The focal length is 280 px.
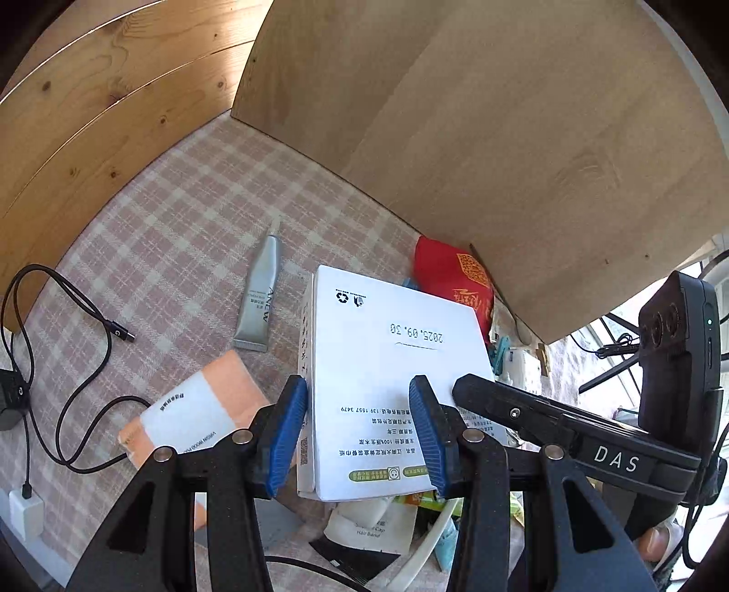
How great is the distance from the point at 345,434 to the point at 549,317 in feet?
1.11

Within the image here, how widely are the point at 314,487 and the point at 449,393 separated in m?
0.08

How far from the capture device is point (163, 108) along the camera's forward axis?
0.588 ft

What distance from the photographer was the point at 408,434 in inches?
4.55

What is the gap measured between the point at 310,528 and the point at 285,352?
14.8cm

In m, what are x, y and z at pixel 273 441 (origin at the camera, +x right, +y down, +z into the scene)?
(-0.026, 0.040, 0.075)

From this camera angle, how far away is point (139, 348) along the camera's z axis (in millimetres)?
164

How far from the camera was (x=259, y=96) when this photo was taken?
229 millimetres

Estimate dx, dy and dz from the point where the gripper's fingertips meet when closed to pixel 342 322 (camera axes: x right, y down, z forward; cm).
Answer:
(-0.8, -2.8, 0.1)

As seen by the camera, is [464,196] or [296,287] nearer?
[296,287]

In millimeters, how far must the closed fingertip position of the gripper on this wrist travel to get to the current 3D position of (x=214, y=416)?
86

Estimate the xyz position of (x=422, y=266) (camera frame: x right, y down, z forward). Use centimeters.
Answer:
(5.5, -3.8, 24.4)

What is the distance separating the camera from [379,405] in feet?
0.39

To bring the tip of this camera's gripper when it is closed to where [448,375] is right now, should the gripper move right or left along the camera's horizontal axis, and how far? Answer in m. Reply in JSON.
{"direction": "right", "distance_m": 0.046}

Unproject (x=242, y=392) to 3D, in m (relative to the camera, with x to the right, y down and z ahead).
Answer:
(-0.069, 0.048, 0.147)

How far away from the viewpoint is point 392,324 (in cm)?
14.0

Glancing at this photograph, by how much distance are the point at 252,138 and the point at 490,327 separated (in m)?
0.33

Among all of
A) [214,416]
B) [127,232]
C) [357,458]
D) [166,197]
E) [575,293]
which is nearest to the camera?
[357,458]

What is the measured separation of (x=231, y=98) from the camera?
246 mm

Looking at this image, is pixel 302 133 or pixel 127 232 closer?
pixel 127 232

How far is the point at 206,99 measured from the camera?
222 millimetres

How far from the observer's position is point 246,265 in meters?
0.22

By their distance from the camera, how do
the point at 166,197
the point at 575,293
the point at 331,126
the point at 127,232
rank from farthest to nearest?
the point at 575,293 > the point at 331,126 > the point at 166,197 > the point at 127,232

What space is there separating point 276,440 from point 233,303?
0.15 metres

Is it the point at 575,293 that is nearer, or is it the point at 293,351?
the point at 293,351

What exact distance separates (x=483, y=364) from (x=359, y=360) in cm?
7.6

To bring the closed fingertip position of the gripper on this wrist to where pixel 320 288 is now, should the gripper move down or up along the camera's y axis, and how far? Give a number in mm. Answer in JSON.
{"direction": "up", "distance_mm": 45}
